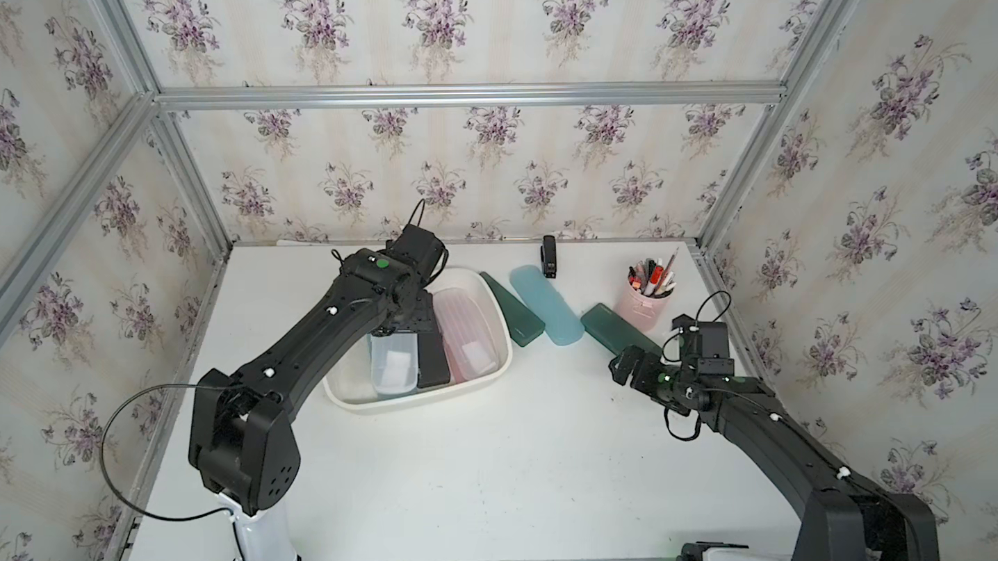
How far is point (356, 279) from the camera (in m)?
0.598
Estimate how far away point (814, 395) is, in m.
0.936
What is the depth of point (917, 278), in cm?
74.4
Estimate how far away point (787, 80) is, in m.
0.955
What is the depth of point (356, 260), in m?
0.623
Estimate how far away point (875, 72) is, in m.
0.800
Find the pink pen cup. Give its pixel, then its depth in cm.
(650, 283), 101.5 cm
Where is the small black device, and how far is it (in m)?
(548, 254), 1.170 m
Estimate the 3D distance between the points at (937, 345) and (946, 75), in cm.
37.5
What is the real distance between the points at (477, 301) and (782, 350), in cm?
62.8
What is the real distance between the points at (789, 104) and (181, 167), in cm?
121.5
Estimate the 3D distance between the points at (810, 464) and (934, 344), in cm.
41.7
